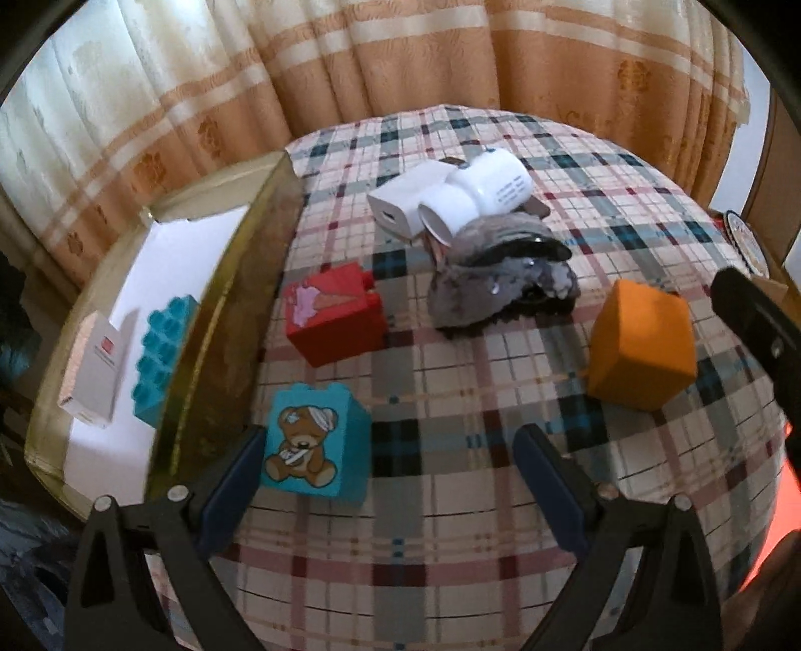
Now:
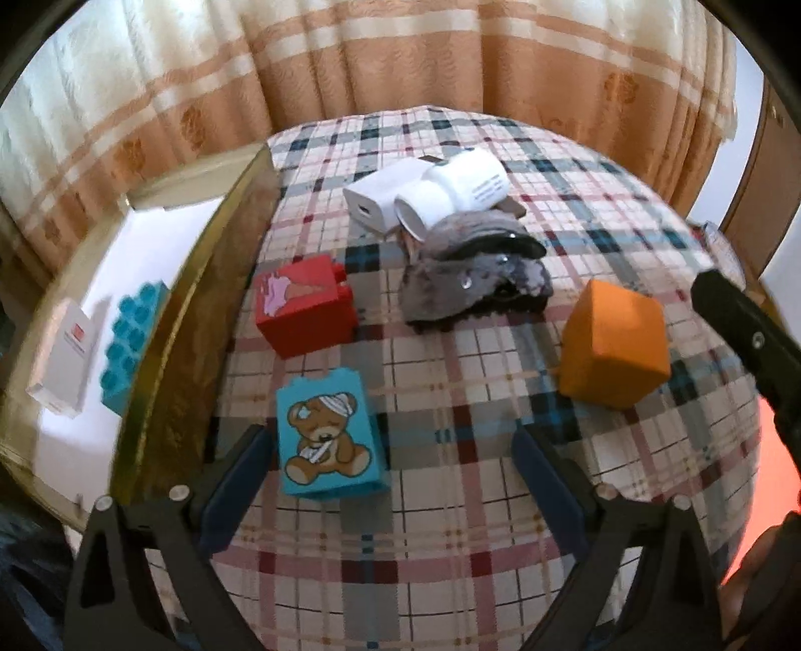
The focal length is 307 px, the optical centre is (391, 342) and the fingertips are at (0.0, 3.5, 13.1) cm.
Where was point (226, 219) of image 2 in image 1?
[251, 230]
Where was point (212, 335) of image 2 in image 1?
[242, 345]
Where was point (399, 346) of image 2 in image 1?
[429, 352]
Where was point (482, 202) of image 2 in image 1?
[506, 204]
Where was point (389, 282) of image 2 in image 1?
[417, 287]
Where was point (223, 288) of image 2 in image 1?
[252, 298]
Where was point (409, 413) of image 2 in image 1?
[440, 419]
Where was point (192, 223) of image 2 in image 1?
[218, 234]
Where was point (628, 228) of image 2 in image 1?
[652, 222]
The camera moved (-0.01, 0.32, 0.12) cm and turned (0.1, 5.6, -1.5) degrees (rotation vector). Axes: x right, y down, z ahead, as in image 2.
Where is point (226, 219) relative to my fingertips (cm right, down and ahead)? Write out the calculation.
Match in image 1: (251, 230)
Lens distortion: too large to triangulate
Estimated depth ≈ 14.6 cm
Right of the camera ≈ -9.4 cm
Down from the camera ≈ -7.0 cm
Offset = (right, down, depth) − fingertips = (-9.4, -7.0, 14.6) − (0.0, 3.5, 13.1) = (-9.4, -10.5, 1.5) cm
Would the fingertips close on that exact spot? no
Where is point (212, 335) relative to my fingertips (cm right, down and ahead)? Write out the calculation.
Match in image 1: (242, 345)
Lens distortion: too large to triangulate
Estimated depth ≈ 13.6 cm
Right of the camera ≈ -9.1 cm
Down from the camera ≈ -0.4 cm
Offset = (right, down, depth) − fingertips = (-9.1, -0.4, 13.6) − (0.0, 3.5, 13.1) = (-9.1, -3.9, 0.5) cm
Would the fingertips close on that exact spot? no
